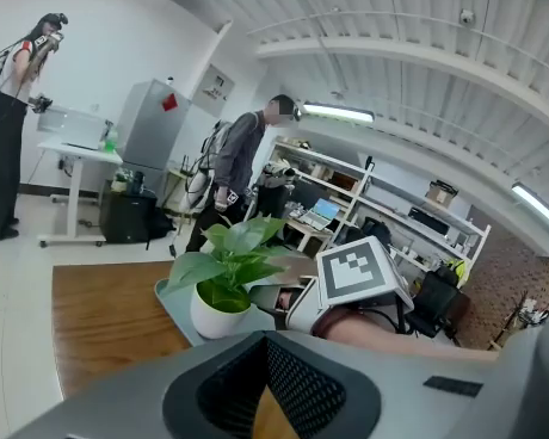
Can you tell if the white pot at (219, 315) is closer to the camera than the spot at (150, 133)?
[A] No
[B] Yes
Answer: [B] Yes
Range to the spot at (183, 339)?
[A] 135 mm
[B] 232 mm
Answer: [B] 232 mm
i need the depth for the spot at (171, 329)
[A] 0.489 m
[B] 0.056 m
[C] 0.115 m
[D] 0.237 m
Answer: [D] 0.237 m
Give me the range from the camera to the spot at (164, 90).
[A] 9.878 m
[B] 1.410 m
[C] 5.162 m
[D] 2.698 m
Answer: [B] 1.410 m
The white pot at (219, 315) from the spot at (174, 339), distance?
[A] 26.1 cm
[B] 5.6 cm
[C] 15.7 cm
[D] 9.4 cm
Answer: [D] 9.4 cm
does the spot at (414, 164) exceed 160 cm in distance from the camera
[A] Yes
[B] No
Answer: [A] Yes
